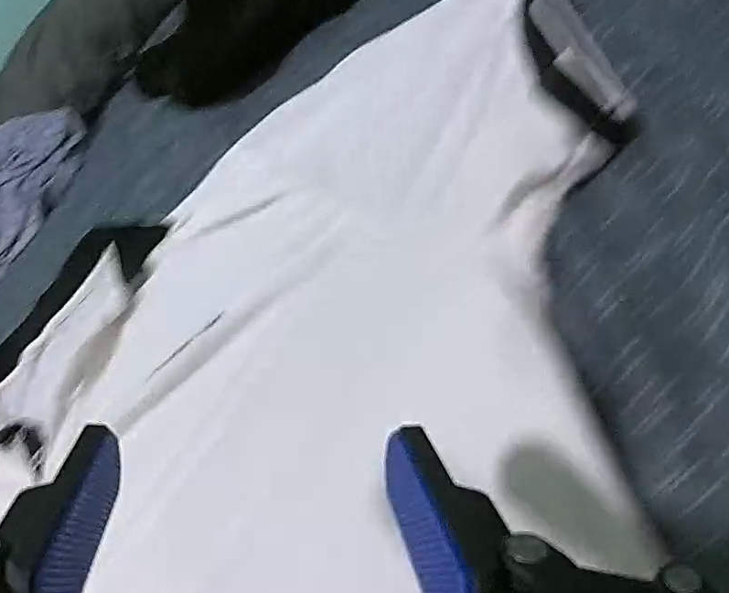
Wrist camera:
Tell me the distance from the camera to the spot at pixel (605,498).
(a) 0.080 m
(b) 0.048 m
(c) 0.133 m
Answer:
c
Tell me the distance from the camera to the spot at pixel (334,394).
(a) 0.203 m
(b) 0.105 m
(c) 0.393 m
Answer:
a
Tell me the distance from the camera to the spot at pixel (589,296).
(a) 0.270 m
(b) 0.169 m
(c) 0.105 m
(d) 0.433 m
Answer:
b
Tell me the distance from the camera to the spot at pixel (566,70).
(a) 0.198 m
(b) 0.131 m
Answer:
a
